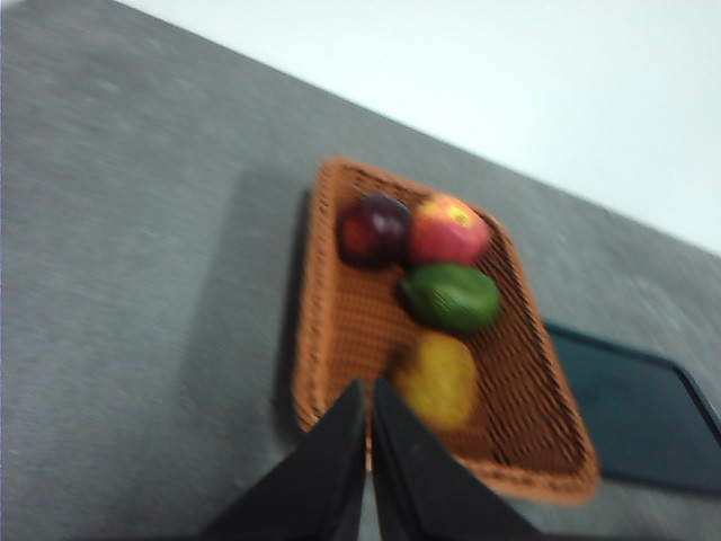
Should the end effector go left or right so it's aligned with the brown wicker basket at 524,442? right
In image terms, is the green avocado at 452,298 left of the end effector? no
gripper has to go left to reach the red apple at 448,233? no
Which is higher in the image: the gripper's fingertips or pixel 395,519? the gripper's fingertips
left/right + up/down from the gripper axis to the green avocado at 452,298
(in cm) right: 6.3 centimeters, then down: 8.5 centimeters
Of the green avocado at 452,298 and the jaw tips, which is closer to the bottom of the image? the jaw tips
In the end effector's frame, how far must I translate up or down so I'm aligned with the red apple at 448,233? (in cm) down: 4.8 centimeters
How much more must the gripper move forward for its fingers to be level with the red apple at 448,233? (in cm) 30.1 centimeters
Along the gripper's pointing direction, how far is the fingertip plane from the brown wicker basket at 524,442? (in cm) 18.2 centimeters
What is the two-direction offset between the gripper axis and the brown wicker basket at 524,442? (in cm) right: 10.5 centimeters, then down: 16.1 centimeters
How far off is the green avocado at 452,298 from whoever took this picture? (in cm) 39.2 centimeters
